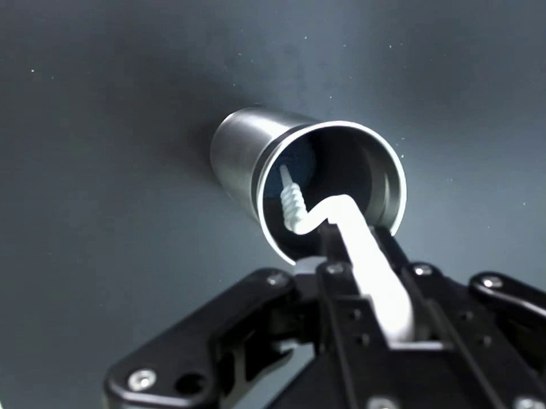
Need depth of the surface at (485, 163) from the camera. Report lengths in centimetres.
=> 50.6 centimetres.
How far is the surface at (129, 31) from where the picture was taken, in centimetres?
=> 38.9 centimetres.
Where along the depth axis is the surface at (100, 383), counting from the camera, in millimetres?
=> 467 millimetres.
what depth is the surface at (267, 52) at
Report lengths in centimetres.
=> 42.0 centimetres.
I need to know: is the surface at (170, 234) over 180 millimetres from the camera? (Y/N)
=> Y.
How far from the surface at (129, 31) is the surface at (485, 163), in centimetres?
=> 42.4 centimetres.
